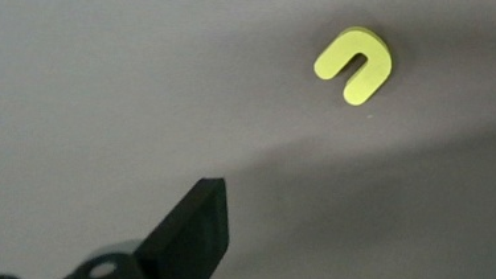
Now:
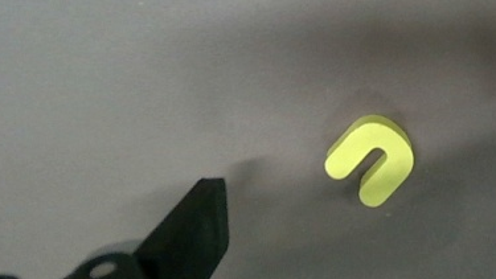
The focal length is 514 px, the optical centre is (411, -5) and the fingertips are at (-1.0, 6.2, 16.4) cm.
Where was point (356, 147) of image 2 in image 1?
[342, 51]
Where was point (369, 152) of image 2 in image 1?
[353, 56]
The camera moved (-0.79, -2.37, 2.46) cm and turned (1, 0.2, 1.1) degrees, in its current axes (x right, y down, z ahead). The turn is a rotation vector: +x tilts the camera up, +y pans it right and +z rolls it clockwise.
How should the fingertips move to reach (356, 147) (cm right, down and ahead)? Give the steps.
In image 1: (342, 51)
Lens distortion: small
With the camera's turn undone = (342, 51) rotated by (-1, -0.2, -1.1) degrees = (341, 61)
Disparity in y = 61 - 147 = -86 px
Pixels from centre = 61 - (-5) = 66 px
Depth = (focal length * move down - pixels from centre * move ahead) / disparity = (514 * (-2.37) - 66 * 2.46) / (-86) = (-1218.18 - 162.36) / (-86) = -1380.54 / (-86) = 16.1 cm
Right of the camera = (x - centre x) * depth / focal length = (356 - 411) * 16.1 / 514 = -1.7 cm
Down from the camera = (y - centre y) * depth / focal length = (147 - (-5)) * 16.1 / 514 = 4.8 cm
Offset = (right, down, depth) - fingertips = (-1.7, 4.8, 16.1) - (-1.0, 6.2, 16.4) = (-0.7, -1.4, -0.3) cm
Is that point where the fingertips would close? maybe
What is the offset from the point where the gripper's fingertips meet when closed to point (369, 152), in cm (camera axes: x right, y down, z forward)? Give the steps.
In image 1: (353, 56)
Lens distortion: small
With the camera's turn undone = (353, 56) rotated by (-1, -0.2, -1.1) degrees = (352, 66)
Disparity in y = 66 - 152 = -86 px
Pixels from centre = 66 - (-5) = 71 px
Depth = (focal length * move down - pixels from centre * move ahead) / disparity = (514 * (-2.37) - 71 * 2.46) / (-86) = (-1218.18 - 174.66) / (-86) = -1392.84 / (-86) = 16.2 cm
Right of the camera = (x - centre x) * depth / focal length = (369 - 411) * 16.2 / 514 = -1.3 cm
Down from the camera = (y - centre y) * depth / focal length = (152 - (-5)) * 16.2 / 514 = 4.9 cm
Offset = (right, down, depth) - fingertips = (-1.3, 4.9, 16.2) - (-1.0, 6.2, 16.4) = (-0.3, -1.3, -0.2) cm
Is that point where the fingertips would close? maybe
